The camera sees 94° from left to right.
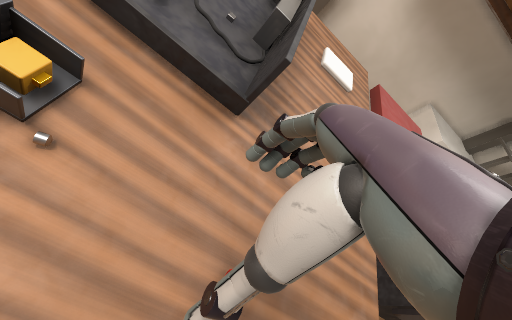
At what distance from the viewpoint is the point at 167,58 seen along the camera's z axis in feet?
1.52

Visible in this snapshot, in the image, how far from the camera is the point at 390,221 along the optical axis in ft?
0.21

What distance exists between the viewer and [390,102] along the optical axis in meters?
1.10

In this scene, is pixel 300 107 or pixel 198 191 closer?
pixel 198 191

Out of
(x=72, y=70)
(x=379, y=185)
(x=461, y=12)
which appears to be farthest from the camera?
(x=461, y=12)

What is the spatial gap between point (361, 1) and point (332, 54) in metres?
0.95

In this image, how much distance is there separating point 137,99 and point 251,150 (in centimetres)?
28.6

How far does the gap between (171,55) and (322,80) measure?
591mm

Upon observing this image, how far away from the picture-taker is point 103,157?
335 mm

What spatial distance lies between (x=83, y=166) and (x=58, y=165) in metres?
0.03

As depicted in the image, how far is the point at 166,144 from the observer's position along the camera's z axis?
401 mm

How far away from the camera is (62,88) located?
33.3 cm

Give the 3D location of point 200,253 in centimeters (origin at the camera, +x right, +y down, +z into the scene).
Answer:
(-8.3, 14.0, 36.0)

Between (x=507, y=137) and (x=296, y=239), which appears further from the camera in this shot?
(x=507, y=137)

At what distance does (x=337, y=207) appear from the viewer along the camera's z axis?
0.259ft

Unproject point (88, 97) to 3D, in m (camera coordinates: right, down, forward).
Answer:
(-0.249, -0.093, 0.357)

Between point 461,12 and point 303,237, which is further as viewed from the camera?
point 461,12

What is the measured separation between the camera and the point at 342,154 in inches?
3.60

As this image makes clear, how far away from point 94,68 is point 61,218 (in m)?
0.24

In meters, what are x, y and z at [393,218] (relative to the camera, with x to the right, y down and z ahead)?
(0.036, 0.015, 0.062)

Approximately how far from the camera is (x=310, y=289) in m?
0.46

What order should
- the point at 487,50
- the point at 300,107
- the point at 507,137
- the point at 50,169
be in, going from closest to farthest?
the point at 50,169 → the point at 300,107 → the point at 487,50 → the point at 507,137

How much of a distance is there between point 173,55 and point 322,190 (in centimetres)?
46.4
